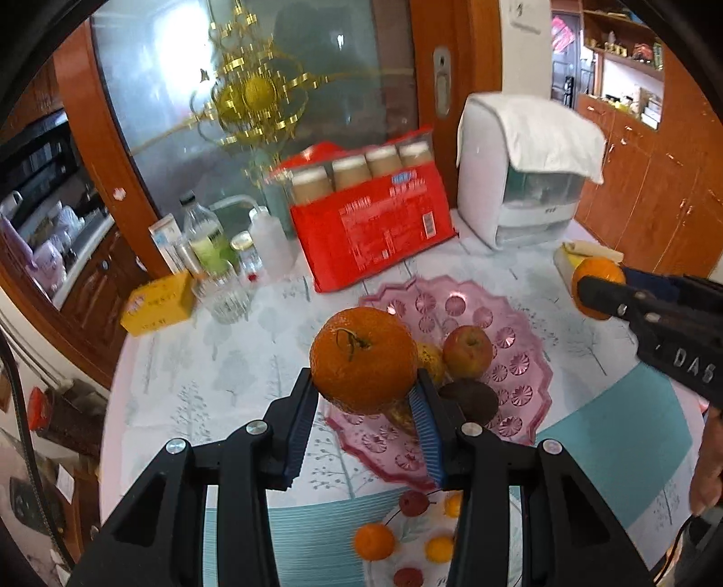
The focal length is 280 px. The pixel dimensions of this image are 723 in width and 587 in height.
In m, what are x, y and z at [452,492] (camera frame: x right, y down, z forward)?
(0.108, 0.217, 0.257)

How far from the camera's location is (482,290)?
1.174 ft

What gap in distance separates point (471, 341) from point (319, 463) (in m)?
0.238

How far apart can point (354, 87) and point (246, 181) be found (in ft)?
0.968

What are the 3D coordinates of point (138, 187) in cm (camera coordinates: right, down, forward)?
(-47.2, -25.3, 41.0)

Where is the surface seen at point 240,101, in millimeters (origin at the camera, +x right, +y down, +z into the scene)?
(-217, -374, 371)

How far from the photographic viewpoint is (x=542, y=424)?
0.286m

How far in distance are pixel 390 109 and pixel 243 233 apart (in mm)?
397

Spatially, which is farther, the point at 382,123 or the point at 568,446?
the point at 382,123

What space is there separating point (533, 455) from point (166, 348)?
0.569m

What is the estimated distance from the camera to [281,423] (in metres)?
0.079

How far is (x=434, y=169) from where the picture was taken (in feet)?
1.430

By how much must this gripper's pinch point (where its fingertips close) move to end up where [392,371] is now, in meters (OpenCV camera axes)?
(0.012, -0.011, -0.032)

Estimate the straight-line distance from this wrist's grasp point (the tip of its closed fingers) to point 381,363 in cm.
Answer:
3.7

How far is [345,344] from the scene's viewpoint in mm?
99

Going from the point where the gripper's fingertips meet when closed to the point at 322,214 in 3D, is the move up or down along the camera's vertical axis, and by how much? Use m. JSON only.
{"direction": "up", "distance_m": 0.169}

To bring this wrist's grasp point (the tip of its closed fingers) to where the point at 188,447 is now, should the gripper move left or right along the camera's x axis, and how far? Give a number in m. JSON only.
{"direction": "left", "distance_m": 0.050}

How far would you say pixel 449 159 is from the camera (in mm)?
521

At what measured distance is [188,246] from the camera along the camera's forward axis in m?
0.463

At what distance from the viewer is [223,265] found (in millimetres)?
498

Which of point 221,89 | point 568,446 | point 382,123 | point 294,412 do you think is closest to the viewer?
point 294,412

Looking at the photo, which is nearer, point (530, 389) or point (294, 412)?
point (294, 412)

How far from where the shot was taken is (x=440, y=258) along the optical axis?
50.1 centimetres

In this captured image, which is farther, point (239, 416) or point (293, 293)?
point (293, 293)

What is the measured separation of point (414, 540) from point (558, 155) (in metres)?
0.580

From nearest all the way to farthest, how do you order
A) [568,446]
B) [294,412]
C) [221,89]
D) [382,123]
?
[294,412], [568,446], [221,89], [382,123]
